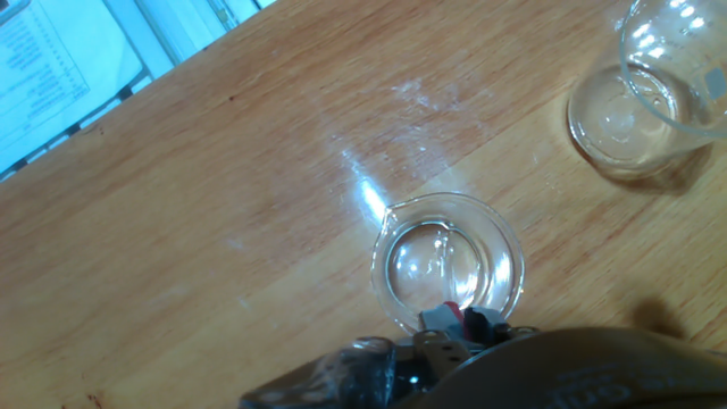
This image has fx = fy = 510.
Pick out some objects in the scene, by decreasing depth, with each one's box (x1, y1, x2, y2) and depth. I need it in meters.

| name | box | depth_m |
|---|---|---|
| white printed paper | [0, 0, 142, 172] | 0.369 |
| clear glass beaker | [567, 0, 727, 173] | 0.330 |
| clear glass beaker | [371, 193, 524, 334] | 0.327 |

